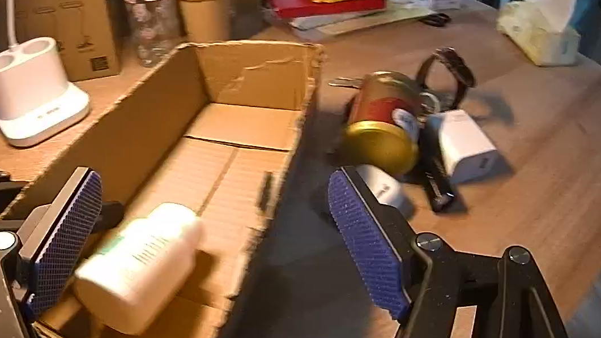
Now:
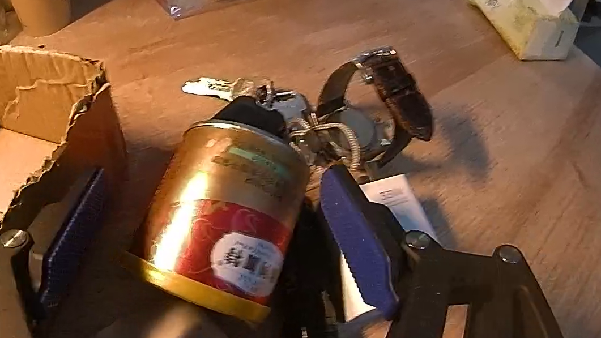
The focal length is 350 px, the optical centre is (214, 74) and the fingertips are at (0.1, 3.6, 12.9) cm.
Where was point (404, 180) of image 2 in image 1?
[465, 111]
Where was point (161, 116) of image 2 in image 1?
[322, 97]
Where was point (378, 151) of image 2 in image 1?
[450, 103]
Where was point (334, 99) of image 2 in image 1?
[422, 83]
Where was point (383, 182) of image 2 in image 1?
[454, 111]
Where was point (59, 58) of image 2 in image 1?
[288, 45]
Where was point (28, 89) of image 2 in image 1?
[254, 68]
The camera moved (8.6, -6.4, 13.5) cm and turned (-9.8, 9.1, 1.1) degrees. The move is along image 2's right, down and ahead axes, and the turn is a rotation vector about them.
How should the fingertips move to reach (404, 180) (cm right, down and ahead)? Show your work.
Same point in image 1: (465, 111)
Lens distortion: large, but it mostly cancels out here
With the camera's turn undone = (465, 111) rotated by (9.8, -9.1, -1.1) degrees = (388, 46)
Parallax in y = 46 − 180 = -134 px
Pixels from centre = 46 − 74 = -28 px
Depth = (focal length × move down − pixels from centre × move ahead) ÷ parallax = (350 × (-6.4) − (-28) × 13.5) ÷ (-134) = (-2240 − (-378)) ÷ (-134) = -1862 ÷ (-134) = 13.9 cm
Right of the camera ≈ 8.8 cm
Down from the camera ≈ 4.9 cm
From the fingertips = (right, down, depth) − fingertips = (8.8, 4.9, 13.9) − (0.1, 3.6, 12.9) = (8.7, 1.3, 1.0) cm
Between the fingers? no
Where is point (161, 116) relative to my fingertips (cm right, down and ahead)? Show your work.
Same point in image 1: (322, 97)
Lens distortion: small
With the camera's turn undone = (322, 97) rotated by (9.8, -9.1, -1.1) degrees = (264, 36)
Parallax in x = 264 − 161 = 103 px
Pixels from centre = 264 − 214 = 50 px
Depth = (focal length × move right − pixels from centre × move ahead) ÷ parallax = (350 × 8.6 − 50 × 13.5) ÷ 103 = (3010 − 675) ÷ 103 = 2335 ÷ 103 = 22.7 cm
Right of the camera = (x − centre x) × depth ÷ focal length = (161 − 214) × 22.7 ÷ 350 = -3.4 cm
Down from the camera = (y − centre y) × depth ÷ focal length = (116 − 74) × 22.7 ÷ 350 = 2.7 cm
From the fingertips = (right, down, depth) − fingertips = (-3.4, 2.7, 22.7) − (0.1, 3.6, 12.9) = (-3.5, -0.9, 9.8) cm
Between the fingers? no
